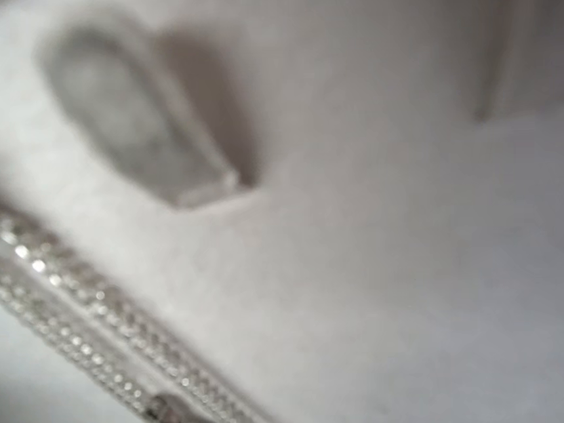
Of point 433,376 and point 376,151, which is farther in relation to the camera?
point 433,376

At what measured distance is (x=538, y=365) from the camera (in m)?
0.07

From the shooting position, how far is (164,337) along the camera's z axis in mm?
76

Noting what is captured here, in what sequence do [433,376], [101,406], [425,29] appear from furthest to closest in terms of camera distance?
[101,406]
[433,376]
[425,29]

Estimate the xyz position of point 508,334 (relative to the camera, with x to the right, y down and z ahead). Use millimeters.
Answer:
(30, 16, 65)

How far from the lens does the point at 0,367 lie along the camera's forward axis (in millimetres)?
92

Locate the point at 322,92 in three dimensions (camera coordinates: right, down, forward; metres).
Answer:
(0.004, -0.011, 0.046)

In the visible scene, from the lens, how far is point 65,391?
3.72 inches

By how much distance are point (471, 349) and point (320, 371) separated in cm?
2.3

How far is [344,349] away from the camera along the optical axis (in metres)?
0.07

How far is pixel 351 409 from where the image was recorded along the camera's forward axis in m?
0.08

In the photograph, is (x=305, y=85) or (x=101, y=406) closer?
(x=305, y=85)

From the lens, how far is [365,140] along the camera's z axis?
0.05 metres

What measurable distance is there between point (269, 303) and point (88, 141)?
3.5 centimetres

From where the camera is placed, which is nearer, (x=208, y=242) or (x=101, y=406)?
(x=208, y=242)

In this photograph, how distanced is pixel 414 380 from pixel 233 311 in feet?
0.10

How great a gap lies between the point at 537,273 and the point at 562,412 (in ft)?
0.10

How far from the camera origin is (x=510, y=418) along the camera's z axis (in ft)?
0.25

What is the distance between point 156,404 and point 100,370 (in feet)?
0.05

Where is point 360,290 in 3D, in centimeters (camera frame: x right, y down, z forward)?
(1.1, 1.1, 6.4)

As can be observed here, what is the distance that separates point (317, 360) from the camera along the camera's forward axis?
0.246 ft

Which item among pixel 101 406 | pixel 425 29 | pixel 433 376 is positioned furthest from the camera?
pixel 101 406

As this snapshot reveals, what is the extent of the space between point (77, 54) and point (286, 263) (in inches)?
1.41
